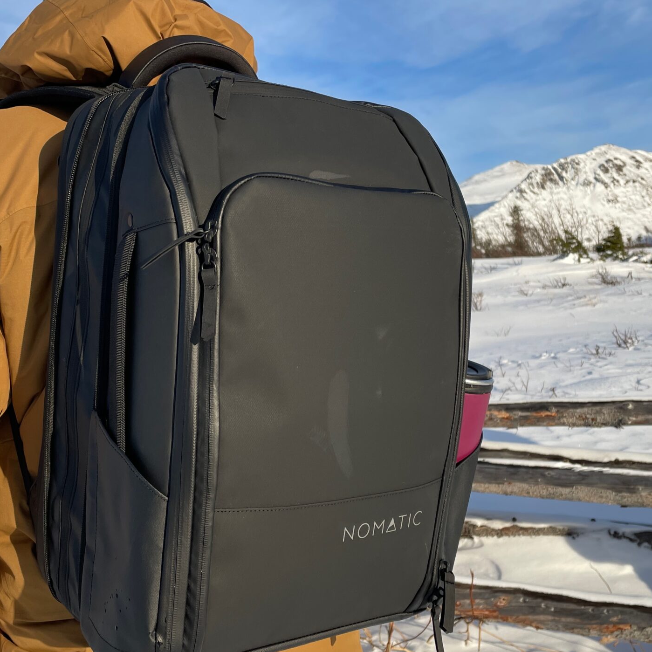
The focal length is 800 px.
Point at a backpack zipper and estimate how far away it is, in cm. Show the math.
Pixel: (53, 353)
Opposite edges: (50, 589), (96, 99)
Size in the image = √((96 − 50)² + (589 − 99)²) = 492 px
True size ≈ 42.6 cm
Depth = focal length × true size / size in the image = 800 × 42.6 / 492 = 69.3 cm
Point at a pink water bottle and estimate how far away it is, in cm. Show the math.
Pixel: (474, 408)
Opposite edges: (463, 460), (482, 366)
Size in the image = √((482 − 463)² + (460 − 366)²) = 96 px
True size ≈ 9.8 cm
Depth = focal length × true size / size in the image = 800 × 9.8 / 96 = 81.7 cm
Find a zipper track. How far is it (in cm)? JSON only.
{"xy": [189, 322], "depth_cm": 61.8}
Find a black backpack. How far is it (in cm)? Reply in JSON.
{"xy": [250, 366], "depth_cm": 62.8}
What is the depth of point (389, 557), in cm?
71.9
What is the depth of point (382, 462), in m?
0.69
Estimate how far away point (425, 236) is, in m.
0.70
